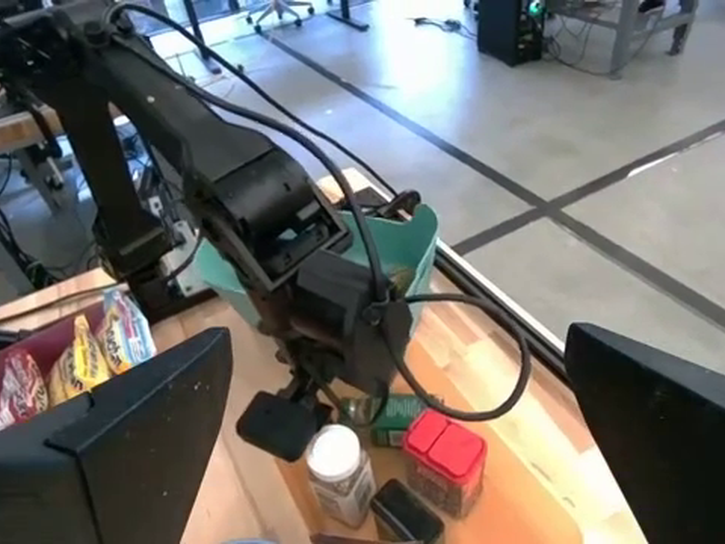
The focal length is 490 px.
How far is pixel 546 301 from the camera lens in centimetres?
177.7

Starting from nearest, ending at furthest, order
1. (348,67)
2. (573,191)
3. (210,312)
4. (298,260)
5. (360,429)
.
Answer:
(298,260) → (360,429) → (210,312) → (573,191) → (348,67)

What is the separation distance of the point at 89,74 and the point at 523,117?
281.9 centimetres

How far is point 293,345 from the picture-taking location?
399 mm

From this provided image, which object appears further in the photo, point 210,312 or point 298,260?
point 210,312

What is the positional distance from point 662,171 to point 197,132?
2.50 metres

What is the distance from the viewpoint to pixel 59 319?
648 mm

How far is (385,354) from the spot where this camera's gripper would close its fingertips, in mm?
238

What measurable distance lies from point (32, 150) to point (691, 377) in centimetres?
305.7

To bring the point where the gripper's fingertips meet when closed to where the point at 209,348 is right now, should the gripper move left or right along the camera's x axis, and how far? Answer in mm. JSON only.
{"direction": "left", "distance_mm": 40}

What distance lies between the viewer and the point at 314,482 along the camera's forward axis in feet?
1.33

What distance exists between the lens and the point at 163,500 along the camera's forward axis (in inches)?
3.13

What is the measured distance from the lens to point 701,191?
2143mm

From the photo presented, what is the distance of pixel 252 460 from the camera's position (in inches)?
20.66

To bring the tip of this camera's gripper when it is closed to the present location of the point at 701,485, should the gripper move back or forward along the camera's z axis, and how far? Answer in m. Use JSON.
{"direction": "back", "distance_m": 0.033}

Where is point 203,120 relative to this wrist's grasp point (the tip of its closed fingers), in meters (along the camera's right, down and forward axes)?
(-0.121, -0.122, 0.230)

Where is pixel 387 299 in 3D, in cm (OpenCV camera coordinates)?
(1.6, 1.8, 32.3)

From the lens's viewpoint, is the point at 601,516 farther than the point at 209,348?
Yes

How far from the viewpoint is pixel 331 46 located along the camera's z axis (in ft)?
13.55

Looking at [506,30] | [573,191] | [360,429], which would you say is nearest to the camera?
[360,429]

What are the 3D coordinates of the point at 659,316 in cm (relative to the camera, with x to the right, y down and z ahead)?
(101.5, 15.2, 167.1)

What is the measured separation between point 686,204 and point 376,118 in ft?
5.68

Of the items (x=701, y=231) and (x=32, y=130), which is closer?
(x=32, y=130)

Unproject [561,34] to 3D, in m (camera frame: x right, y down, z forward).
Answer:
(1.349, -1.615, 3.305)

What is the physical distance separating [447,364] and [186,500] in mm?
519

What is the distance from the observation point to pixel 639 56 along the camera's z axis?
127.82 inches

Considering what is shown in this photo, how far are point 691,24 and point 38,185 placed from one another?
4087 mm
